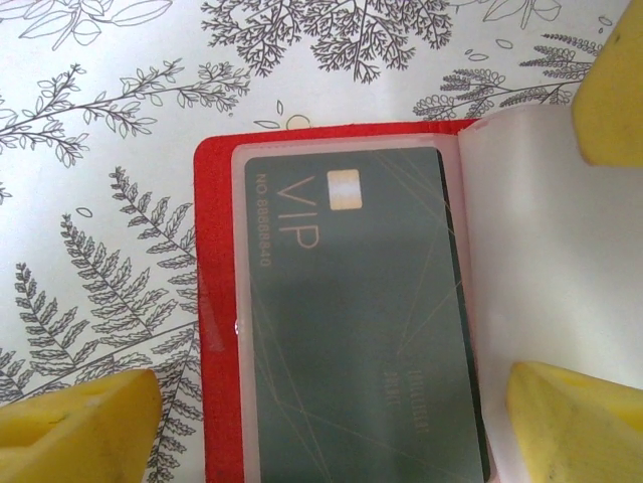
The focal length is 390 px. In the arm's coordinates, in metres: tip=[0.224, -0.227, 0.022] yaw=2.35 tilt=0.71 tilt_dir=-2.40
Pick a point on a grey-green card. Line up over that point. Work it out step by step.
Grey-green card: pixel (367, 389)
Where the gripper would land: (332, 384)
Offset right in the image ≈ 0.008 m
Offset up in the image ≈ -0.001 m
Image right, in the arm's axes = (cos(yaw), sin(yaw)) = (cos(2.35), sin(2.35)) = (-0.703, 0.711)
Image up, in the arm's axes = (-sin(yaw), cos(yaw)) = (-0.711, -0.703)
Move = offset right * image right + offset up * image up = 0.008 * (-0.703, 0.711) + (-0.001) * (-0.711, -0.703) = (-0.005, 0.006) m
Target = tip + move = (0.224, -0.227) + (-0.005, 0.006) = (0.219, -0.221) m
Length of the move = sqrt((-0.005)^2 + 0.006^2) = 0.008 m
Lined up before the move (within 0.02 m)? 0.008 < 0.02, so yes
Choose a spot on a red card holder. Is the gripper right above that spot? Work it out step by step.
Red card holder: pixel (213, 156)
Where the gripper would land: (332, 384)
Offset right in the image ≈ -0.035 m
Offset up in the image ≈ 0.064 m
Image right, in the arm's axes = (cos(yaw), sin(yaw)) = (cos(2.35), sin(2.35)) = (-0.703, 0.711)
Image up, in the arm's axes = (-sin(yaw), cos(yaw)) = (-0.711, -0.703)
Move = offset right * image right + offset up * image up = -0.035 * (-0.703, 0.711) + 0.064 * (-0.711, -0.703) = (-0.021, -0.070) m
Target = tip + move = (0.224, -0.227) + (-0.021, -0.070) = (0.203, -0.297) m
Length of the move = sqrt((-0.021)^2 + (-0.070)^2) = 0.073 m
Lined up (within 0.02 m)? 0.073 >= 0.02, so no
